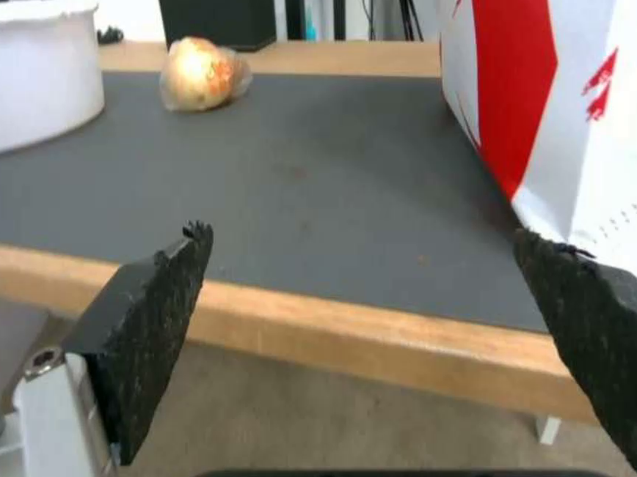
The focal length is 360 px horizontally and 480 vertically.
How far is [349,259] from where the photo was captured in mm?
224

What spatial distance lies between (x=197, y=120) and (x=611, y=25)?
0.397 metres

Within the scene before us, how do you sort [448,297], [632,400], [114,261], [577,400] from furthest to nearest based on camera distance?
[114,261] > [448,297] > [577,400] > [632,400]

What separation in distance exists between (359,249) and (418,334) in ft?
0.214

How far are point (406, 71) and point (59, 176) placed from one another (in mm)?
470

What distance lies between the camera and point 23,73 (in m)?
0.366

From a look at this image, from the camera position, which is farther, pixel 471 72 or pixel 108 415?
pixel 471 72

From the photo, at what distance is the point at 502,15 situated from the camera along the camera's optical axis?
7.57 inches

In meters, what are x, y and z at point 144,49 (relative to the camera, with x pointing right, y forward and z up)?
(-0.400, 0.824, 0.327)

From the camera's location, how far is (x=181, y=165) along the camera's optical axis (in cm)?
34.6

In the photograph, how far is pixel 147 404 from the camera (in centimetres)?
8.9

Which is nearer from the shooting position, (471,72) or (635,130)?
(635,130)

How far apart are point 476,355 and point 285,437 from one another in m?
0.970

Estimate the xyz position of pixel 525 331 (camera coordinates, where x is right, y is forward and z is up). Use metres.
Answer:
(0.104, 0.172, -0.035)

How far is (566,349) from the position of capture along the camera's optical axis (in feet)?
0.310

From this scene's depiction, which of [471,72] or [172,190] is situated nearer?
[471,72]

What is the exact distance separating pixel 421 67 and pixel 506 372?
49.6 centimetres

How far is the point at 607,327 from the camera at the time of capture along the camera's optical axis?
8.1cm

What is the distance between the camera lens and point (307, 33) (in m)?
1.044

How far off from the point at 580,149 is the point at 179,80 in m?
0.410

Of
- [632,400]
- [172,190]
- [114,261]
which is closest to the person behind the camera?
[632,400]

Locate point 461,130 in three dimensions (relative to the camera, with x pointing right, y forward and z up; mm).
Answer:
(146, 354, 83)

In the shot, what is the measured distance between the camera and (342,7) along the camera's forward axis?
1442mm
